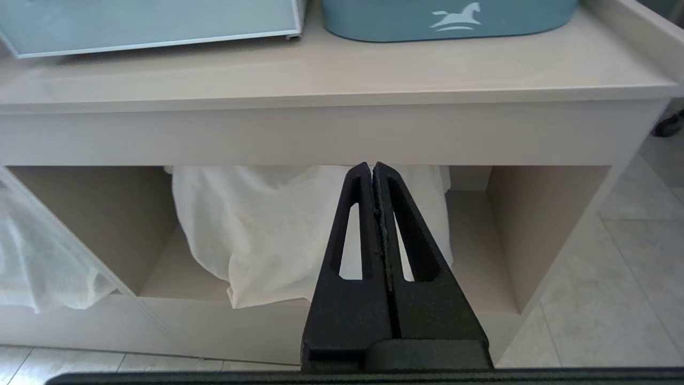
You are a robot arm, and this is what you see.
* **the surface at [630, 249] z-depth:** 1204 mm
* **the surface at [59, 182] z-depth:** 587 mm
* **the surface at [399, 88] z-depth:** 349 mm
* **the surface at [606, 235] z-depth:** 1245 mm
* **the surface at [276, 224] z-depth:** 668 mm
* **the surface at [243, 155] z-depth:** 431 mm
